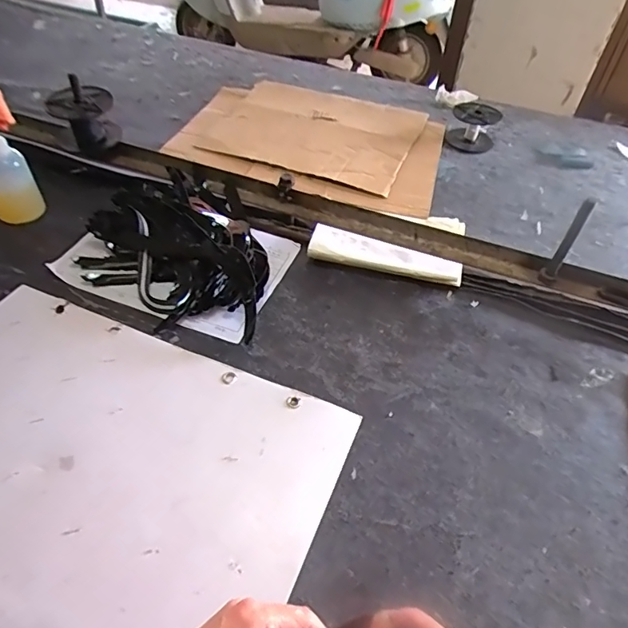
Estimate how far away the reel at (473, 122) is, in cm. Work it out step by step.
Edge pixels: (481, 102), (464, 153)
Actual size ≈ 10.2 cm
Size in the image = √((481 − 464)² + (153 − 102)²) = 54 px
Focal length ≈ 490 px
Distance from the camera = focal length × actual size / size in the image = 490 × 10.2 / 54 = 92.6 cm
